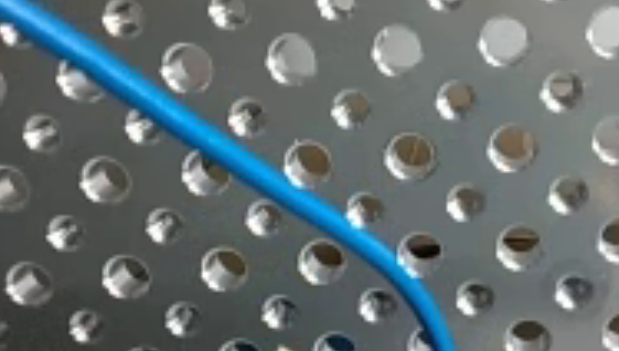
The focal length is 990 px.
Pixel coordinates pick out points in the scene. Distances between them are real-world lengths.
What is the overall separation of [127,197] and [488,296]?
0.245 feet

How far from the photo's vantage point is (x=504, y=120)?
189mm

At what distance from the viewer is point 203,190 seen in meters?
0.20

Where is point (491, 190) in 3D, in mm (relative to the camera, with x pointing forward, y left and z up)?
(192, -35, -3)

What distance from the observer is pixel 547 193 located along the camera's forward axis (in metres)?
0.19

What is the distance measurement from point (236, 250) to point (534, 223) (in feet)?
0.20

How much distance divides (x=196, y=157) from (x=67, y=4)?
0.04 m

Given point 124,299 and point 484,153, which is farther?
point 124,299

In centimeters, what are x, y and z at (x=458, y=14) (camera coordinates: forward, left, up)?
(18.6, -2.7, 3.0)

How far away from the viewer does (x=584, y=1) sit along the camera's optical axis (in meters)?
0.18

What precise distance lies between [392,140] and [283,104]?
0.072 ft

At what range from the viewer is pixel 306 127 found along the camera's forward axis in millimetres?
196

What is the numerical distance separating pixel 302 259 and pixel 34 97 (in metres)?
0.06

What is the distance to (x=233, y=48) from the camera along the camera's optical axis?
0.20 metres

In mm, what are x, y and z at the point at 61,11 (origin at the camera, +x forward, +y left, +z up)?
(200, 45, 30)

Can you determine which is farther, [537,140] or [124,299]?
[124,299]

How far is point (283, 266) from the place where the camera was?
0.669ft

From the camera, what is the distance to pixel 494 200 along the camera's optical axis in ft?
0.63

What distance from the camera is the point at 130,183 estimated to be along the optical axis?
0.673 ft

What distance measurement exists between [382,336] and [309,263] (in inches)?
0.83
